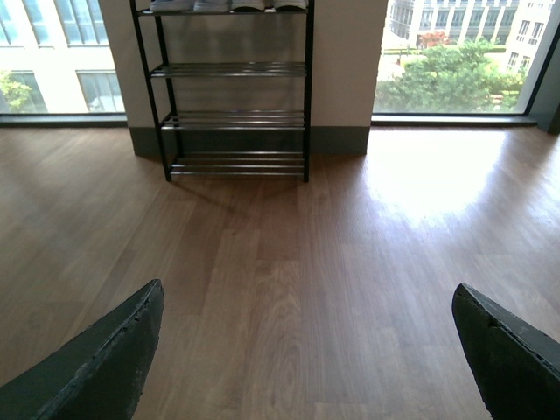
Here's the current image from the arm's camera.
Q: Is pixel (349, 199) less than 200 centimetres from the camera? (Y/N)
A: Y
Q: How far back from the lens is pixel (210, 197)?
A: approximately 114.3 centimetres
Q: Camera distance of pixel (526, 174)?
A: approximately 125.5 centimetres
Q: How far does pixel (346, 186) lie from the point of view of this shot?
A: approximately 119.9 centimetres
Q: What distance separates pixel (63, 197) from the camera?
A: approximately 113.9 centimetres
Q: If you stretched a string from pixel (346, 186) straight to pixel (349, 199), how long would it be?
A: approximately 7.8 centimetres
